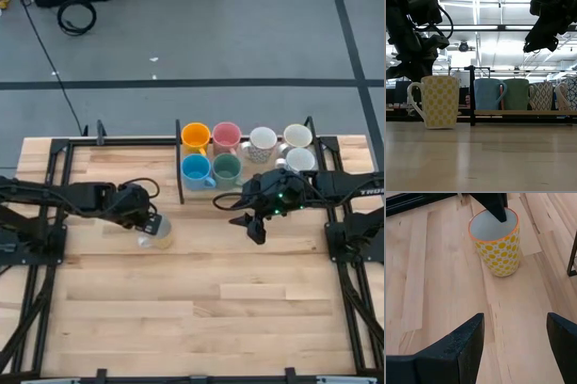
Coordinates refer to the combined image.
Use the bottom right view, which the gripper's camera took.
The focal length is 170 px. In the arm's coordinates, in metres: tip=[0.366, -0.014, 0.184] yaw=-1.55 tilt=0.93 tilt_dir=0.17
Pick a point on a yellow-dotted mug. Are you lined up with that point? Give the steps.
Yellow-dotted mug: pixel (496, 240)
Going straight down, the gripper lands at: (532, 363)
Gap right in the picture ≈ -0.036 m
Gap up in the picture ≈ 0.162 m
Picture right, in the arm's axes = (cos(yaw), sin(yaw)) = (cos(-1.55), sin(-1.55)) = (0.021, -1.000)
Picture up, in the arm's axes = (-sin(yaw), cos(yaw)) = (1.000, 0.021)
Move = gap right × picture right + gap up × picture up = -0.036 × (0.021, -1.000) + 0.162 × (1.000, 0.021) = (0.161, 0.039) m
New position = tip + move = (0.366, -0.014) + (0.161, 0.039) = (0.527, 0.025) m
Distance to move = √(0.161² + 0.039²) = 0.166 m
Lined up (within 0.02 m)? 0.166 ≥ 0.02, so no
